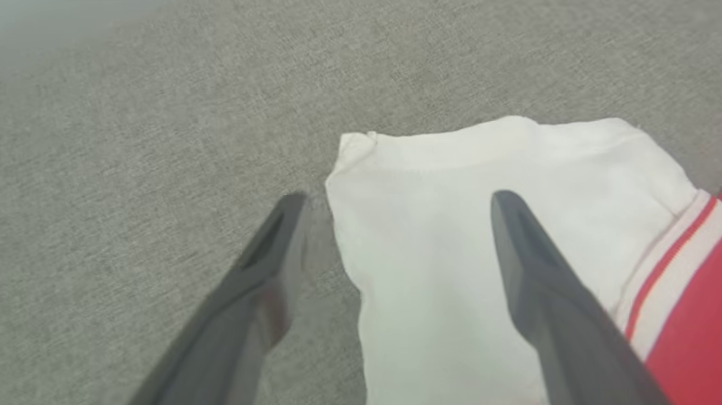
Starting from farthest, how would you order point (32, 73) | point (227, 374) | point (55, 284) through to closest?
point (32, 73) → point (55, 284) → point (227, 374)

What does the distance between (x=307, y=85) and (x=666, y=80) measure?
0.171 metres

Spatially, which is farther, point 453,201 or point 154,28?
point 154,28

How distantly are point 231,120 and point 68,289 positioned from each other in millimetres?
92

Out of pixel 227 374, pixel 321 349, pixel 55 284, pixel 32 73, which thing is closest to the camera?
pixel 227 374

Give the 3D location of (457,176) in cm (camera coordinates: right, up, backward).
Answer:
(4.0, 1.1, -18.5)

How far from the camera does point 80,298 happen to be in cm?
18.9

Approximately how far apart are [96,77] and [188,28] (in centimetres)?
5.1

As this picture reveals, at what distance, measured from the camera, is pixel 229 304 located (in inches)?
3.17

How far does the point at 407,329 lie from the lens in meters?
0.166

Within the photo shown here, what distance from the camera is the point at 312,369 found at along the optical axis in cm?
16.9

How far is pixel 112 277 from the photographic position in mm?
191

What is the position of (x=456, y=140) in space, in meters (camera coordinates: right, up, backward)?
(0.041, 0.027, -0.191)

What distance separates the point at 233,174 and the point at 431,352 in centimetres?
11.0

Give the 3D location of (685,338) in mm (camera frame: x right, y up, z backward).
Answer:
(121, -52, -158)

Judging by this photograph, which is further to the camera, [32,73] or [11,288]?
[32,73]

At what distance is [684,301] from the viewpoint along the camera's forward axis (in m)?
0.160

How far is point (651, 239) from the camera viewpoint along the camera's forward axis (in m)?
0.160

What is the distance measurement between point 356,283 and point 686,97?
0.173 m

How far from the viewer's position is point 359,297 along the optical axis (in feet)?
0.577

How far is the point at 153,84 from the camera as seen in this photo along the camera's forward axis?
23.0 cm

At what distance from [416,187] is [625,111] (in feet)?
0.341

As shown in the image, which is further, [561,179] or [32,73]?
[32,73]
